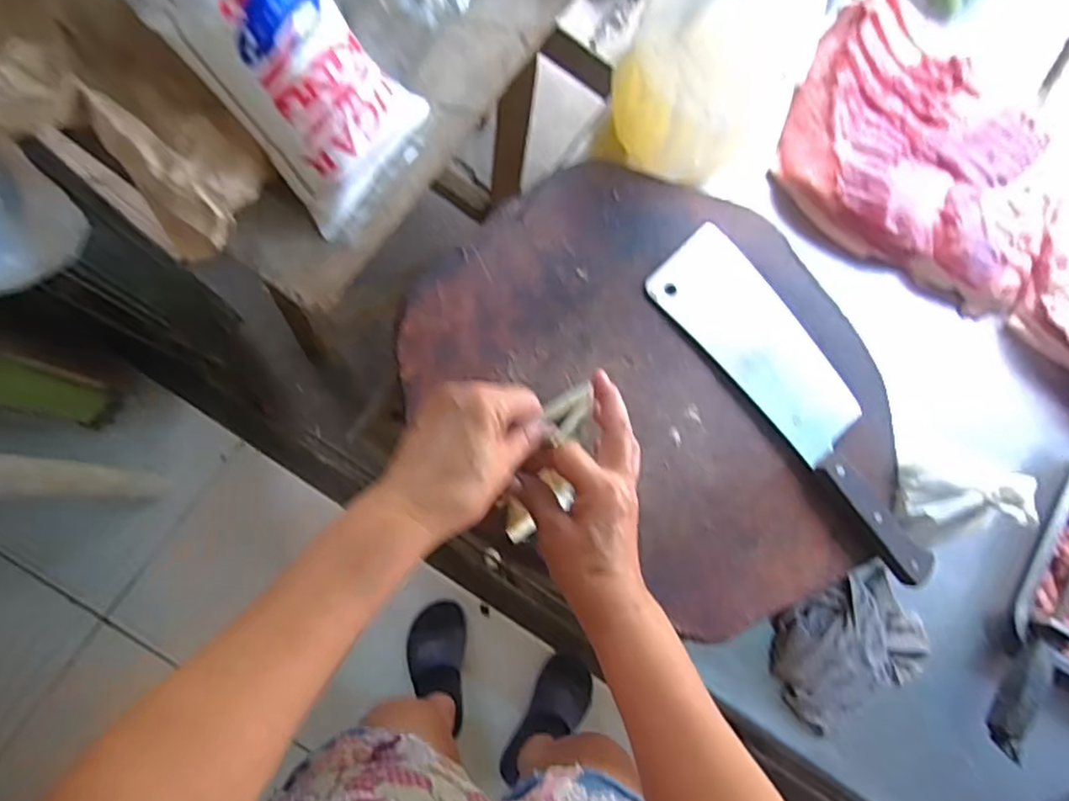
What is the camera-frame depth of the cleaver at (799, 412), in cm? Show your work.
Edges: (667, 259), (932, 561)
Actual size across the view ≈ 36.6 cm
Size in pixels = √((932 - 667)² + (561 - 259)²) = 402 px
Focal length ≈ 650 px
Depth = focal length · actual size / size in pixels = 650 · 36.6 / 402 = 59.2 cm
